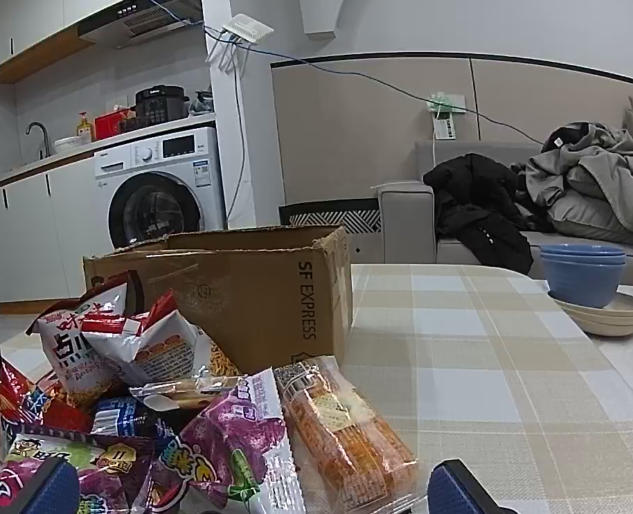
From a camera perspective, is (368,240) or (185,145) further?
(368,240)

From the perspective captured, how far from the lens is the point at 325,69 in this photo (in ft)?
7.088

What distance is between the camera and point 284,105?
7.317ft

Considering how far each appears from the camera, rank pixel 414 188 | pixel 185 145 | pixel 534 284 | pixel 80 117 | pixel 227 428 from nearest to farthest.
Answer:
1. pixel 227 428
2. pixel 534 284
3. pixel 414 188
4. pixel 185 145
5. pixel 80 117

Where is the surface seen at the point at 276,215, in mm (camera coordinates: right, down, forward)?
(-193, -206, 2114)

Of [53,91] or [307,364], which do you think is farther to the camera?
[53,91]

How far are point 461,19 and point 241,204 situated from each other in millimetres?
1592

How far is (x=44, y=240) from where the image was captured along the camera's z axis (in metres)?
2.125

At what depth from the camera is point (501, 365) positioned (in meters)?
0.311

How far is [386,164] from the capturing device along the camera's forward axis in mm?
2185

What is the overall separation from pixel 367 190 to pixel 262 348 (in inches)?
79.65

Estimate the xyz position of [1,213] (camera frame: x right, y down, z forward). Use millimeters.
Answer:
(-1963, -387, 2181)

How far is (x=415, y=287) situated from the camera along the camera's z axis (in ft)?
1.763

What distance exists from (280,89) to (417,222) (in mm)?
1244

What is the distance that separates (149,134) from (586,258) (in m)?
1.773

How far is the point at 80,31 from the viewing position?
77.88 inches

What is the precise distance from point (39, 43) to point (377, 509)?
293.3cm

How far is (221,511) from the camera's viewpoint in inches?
4.81

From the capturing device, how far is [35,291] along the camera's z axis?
222.8 cm

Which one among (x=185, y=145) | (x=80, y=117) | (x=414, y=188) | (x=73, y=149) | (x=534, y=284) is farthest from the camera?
(x=80, y=117)

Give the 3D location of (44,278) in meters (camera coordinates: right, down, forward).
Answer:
(-1.616, 0.061, 2.189)

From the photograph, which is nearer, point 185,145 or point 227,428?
point 227,428

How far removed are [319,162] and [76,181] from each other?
1.287 metres
